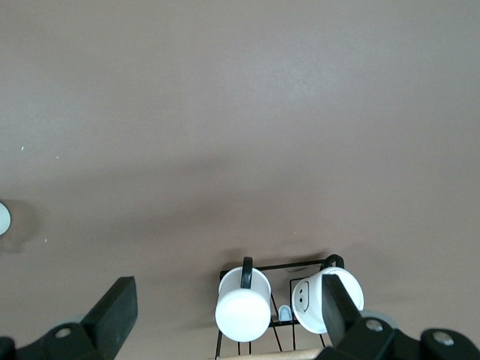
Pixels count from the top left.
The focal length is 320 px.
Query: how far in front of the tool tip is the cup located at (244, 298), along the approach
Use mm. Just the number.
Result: 302
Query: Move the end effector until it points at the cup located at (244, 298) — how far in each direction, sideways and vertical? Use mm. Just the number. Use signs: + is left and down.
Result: [-4, 181]
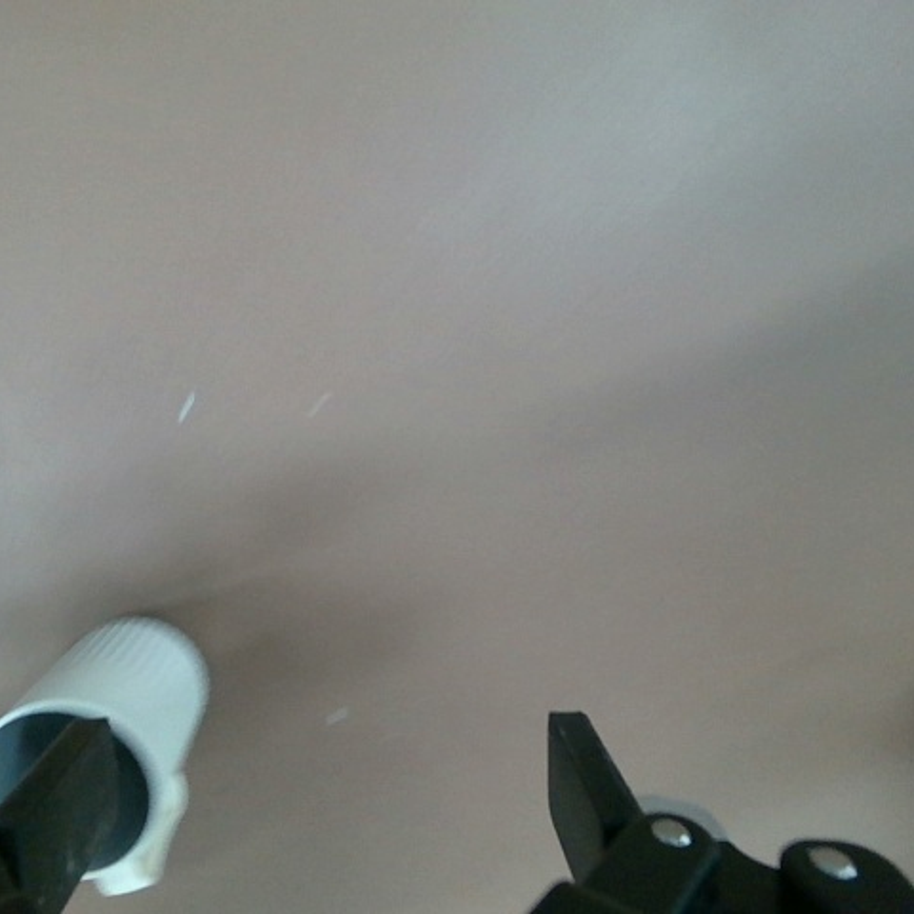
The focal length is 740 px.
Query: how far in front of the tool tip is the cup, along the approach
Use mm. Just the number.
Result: 164
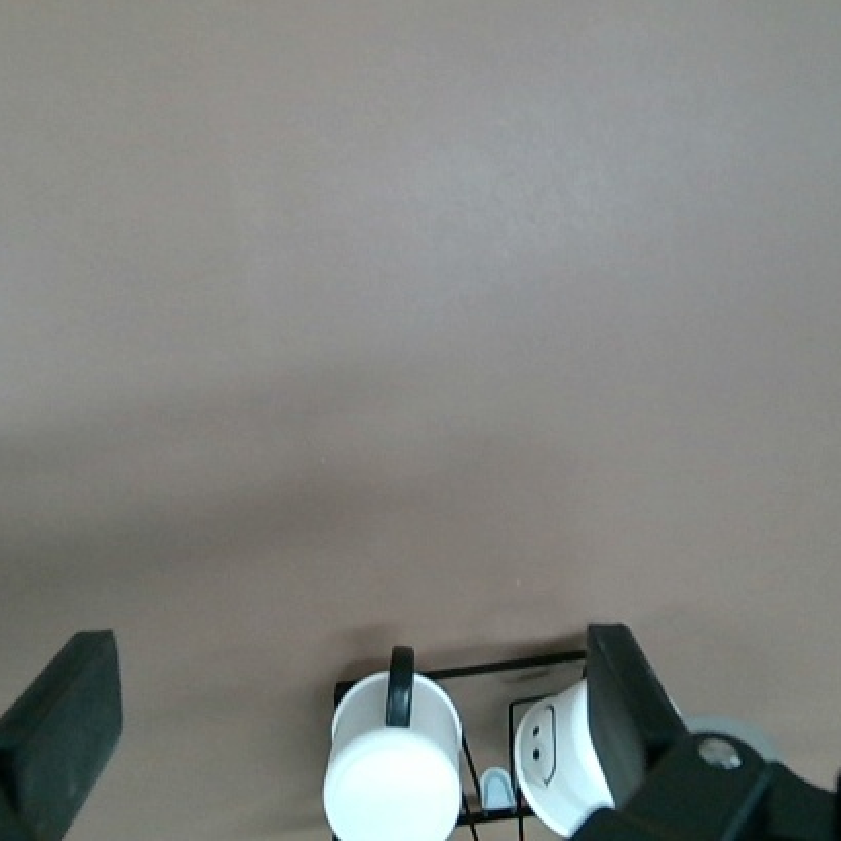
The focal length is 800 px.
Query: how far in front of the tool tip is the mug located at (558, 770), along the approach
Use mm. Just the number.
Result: 325
